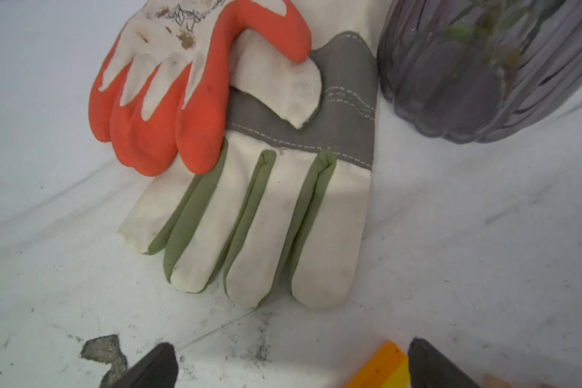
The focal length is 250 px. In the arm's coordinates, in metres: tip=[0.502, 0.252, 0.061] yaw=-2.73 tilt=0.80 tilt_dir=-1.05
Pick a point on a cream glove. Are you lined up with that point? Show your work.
Cream glove: at (264, 228)
Going straight down, the gripper lands at: (295, 338)
Gap right in the image ~ -0.016 m
Gap up in the image ~ 0.054 m
Image right, in the arm's axes = (cos(yaw), sin(yaw)) = (cos(-2.73), sin(-2.73)) = (-0.916, -0.400)
Image up, in the arm's axes = (-sin(yaw), cos(yaw)) = (0.400, -0.916)
Move = gap right * image right + gap up * image up = -0.016 * (-0.916, -0.400) + 0.054 * (0.400, -0.916) = (0.036, -0.043) m
New position = tip + move = (0.502, 0.252) + (0.036, -0.043) = (0.538, 0.209) m
Distance to move = sqrt(0.036**2 + (-0.043)**2) = 0.056 m
Lined up (within 0.02 m)? 0.056 >= 0.02, so no
